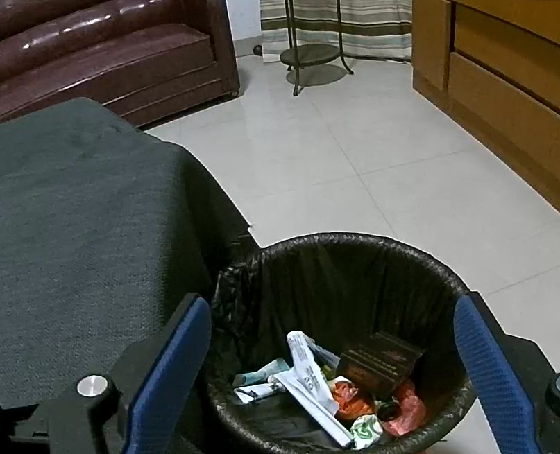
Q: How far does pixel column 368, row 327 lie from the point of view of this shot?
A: Pixel column 368, row 327 is at a depth of 44 cm.
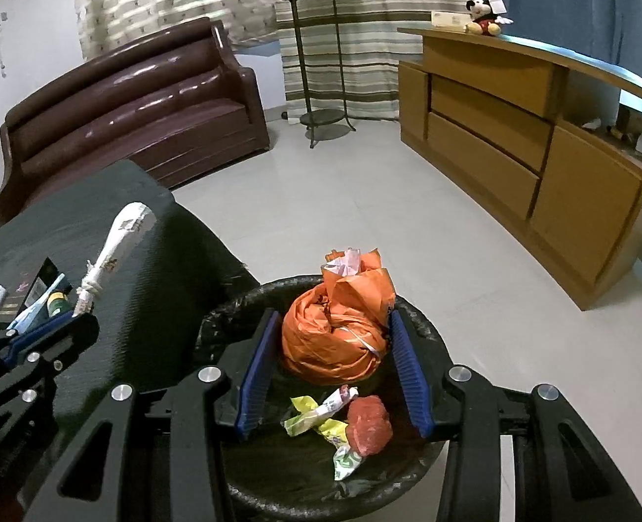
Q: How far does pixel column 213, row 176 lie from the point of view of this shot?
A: Pixel column 213, row 176 is at a depth of 164 cm.
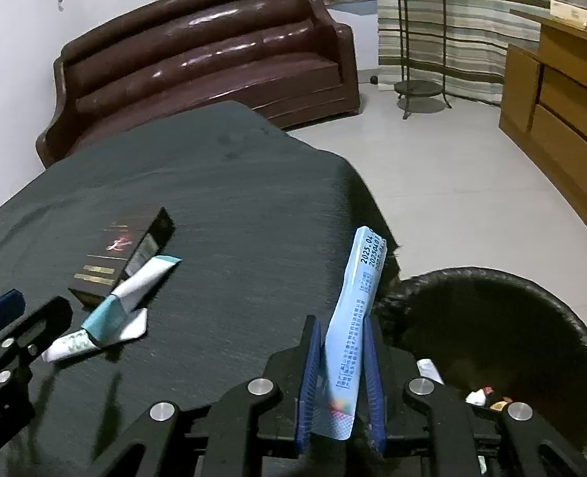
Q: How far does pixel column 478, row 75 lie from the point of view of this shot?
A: Pixel column 478, row 75 is at a depth of 149 cm.
